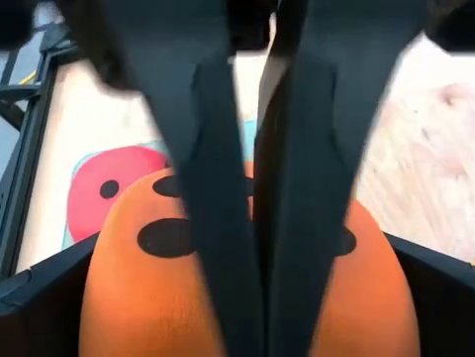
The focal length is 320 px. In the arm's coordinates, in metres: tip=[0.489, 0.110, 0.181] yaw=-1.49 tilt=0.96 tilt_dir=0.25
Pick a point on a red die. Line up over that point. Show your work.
Red die: at (111, 183)
Going straight down, the gripper lands at: (275, 327)
Offset right in the picture ≈ -0.108 m
Offset up in the picture ≈ 0.092 m
Picture right, in the arm's axes = (cos(yaw), sin(yaw)) = (cos(-1.49), sin(-1.49)) = (0.081, -0.997)
Picture up, in the arm's axes = (-sin(yaw), cos(yaw)) = (0.997, 0.081)
Move = offset right · picture right + offset up · picture up = -0.108 · (0.081, -0.997) + 0.092 · (0.997, 0.081) = (0.083, 0.115) m
New position = tip + move = (0.489, 0.110) + (0.083, 0.115) = (0.572, 0.225) m
Length of the move = √(0.083² + 0.115²) = 0.142 m
Lined up before moving (within 0.02 m)? 0.142 ≥ 0.02, so no
